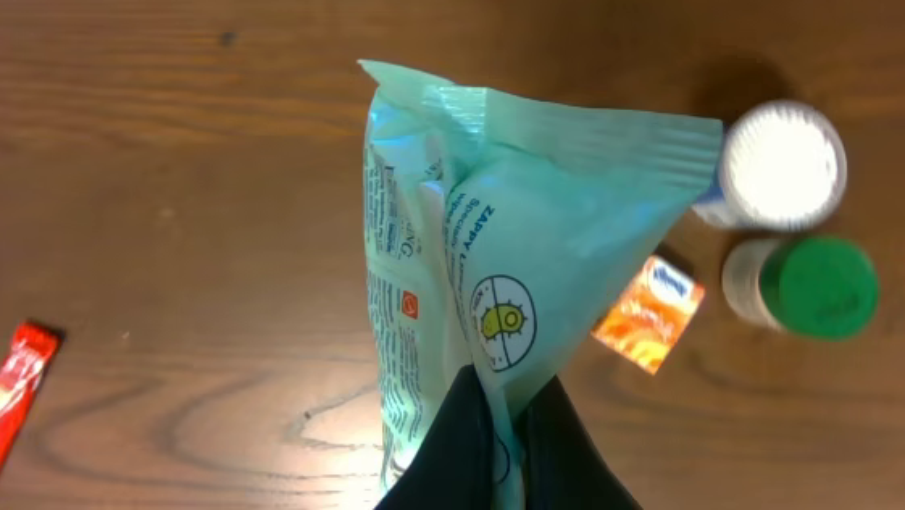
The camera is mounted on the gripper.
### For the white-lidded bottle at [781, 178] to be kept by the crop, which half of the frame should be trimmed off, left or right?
Left

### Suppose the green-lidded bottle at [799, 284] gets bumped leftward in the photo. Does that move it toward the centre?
Yes

